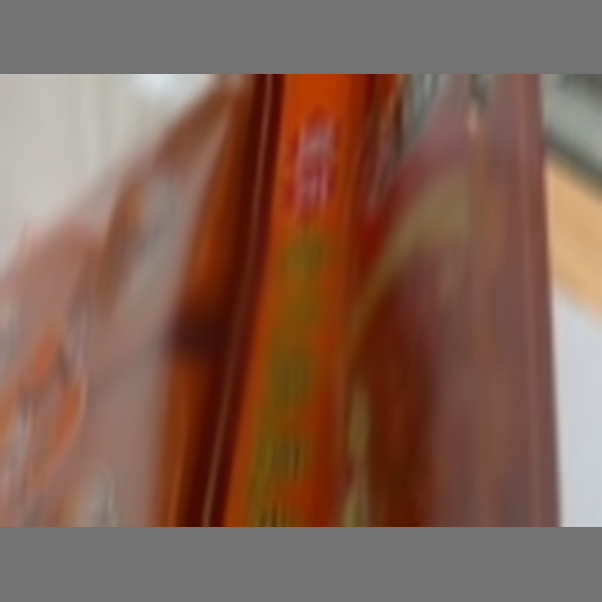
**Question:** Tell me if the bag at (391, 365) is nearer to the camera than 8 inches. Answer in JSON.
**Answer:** {"answer": true}

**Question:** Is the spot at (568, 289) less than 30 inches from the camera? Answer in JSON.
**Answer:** {"answer": true}

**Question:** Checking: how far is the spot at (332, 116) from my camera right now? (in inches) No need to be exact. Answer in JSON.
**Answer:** {"answer_in": 7}

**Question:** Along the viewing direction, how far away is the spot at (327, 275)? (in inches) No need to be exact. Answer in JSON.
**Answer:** {"answer_in": 6}

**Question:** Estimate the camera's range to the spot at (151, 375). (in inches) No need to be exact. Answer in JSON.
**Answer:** {"answer_in": 7}

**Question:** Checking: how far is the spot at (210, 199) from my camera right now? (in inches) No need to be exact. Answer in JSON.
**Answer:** {"answer_in": 8}

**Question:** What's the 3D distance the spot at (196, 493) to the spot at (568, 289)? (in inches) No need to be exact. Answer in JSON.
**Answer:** {"answer_in": 9}

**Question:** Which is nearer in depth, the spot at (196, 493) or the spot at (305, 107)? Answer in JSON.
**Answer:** {"answer": "spot at (196, 493)"}

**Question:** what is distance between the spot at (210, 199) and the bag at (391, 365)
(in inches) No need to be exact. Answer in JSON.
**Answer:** {"answer_in": 3}

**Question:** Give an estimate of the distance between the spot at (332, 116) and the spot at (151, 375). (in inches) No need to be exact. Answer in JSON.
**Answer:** {"answer_in": 2}

